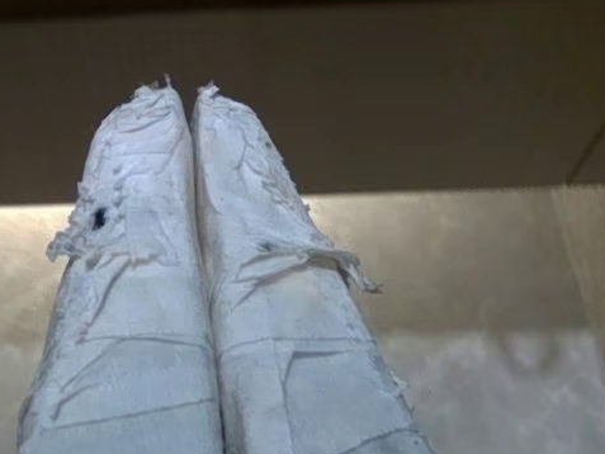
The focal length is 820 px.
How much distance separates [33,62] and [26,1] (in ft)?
0.211

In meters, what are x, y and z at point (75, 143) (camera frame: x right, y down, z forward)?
(-0.196, -0.071, 0.681)

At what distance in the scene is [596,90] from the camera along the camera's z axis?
69.4cm

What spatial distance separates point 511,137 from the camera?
74.4 cm

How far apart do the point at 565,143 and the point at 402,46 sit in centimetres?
21.3

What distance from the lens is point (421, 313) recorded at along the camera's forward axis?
3.199 ft

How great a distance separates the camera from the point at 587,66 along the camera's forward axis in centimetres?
66.6

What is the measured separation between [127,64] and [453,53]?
0.240 metres

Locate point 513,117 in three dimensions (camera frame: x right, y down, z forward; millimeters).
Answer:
(165, -91, 716)

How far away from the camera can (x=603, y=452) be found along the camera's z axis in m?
0.918

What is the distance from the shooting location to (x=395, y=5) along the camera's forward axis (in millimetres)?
577

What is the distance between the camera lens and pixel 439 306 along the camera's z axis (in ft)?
3.217

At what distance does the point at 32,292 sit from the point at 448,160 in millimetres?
497

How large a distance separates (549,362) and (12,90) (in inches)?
25.35

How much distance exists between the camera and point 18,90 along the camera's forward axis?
60.9 cm

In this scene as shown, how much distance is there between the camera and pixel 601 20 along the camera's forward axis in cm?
62.0

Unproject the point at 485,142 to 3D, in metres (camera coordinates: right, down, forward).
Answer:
(0.149, -0.074, 0.748)

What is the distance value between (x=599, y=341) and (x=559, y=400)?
77 millimetres
